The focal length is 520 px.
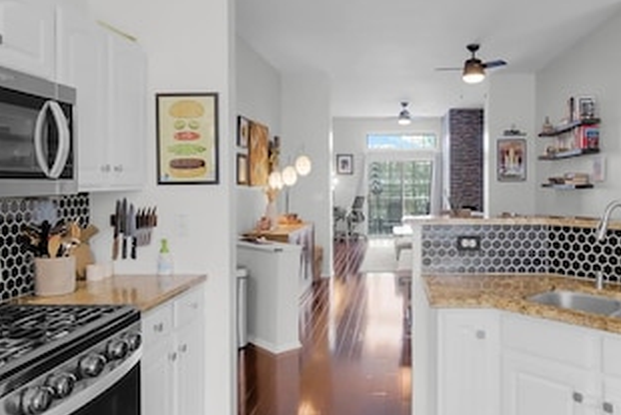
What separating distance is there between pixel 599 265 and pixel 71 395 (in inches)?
84.8

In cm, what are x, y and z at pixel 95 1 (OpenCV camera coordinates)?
(-113, -112, 298)

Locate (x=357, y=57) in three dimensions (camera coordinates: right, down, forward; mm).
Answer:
(609, -1819, 6204)

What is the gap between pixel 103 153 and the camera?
8.31 ft

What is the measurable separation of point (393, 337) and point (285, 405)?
5.39 feet

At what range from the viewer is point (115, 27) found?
2.96m

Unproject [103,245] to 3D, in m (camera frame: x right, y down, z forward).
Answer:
(-1.07, 0.20, 2.98)

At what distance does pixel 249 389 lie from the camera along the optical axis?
12.0ft

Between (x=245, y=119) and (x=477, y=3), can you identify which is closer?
(x=477, y=3)

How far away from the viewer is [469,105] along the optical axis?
9549mm

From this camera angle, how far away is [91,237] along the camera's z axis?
9.63ft

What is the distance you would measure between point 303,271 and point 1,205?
405cm

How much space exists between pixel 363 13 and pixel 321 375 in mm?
3093

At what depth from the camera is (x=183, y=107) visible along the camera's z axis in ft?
9.49

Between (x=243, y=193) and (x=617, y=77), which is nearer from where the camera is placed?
(x=617, y=77)

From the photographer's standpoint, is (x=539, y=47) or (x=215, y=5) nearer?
(x=215, y=5)

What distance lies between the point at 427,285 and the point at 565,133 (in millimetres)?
4210

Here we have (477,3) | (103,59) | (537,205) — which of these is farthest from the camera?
(537,205)

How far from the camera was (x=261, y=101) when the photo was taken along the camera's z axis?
245 inches

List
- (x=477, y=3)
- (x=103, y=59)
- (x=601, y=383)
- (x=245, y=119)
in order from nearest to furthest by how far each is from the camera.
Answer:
(x=601, y=383) < (x=103, y=59) < (x=477, y=3) < (x=245, y=119)

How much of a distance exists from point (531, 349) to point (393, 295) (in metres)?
4.66

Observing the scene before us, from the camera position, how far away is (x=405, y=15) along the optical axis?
462cm

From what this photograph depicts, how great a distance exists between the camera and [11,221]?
95.3 inches
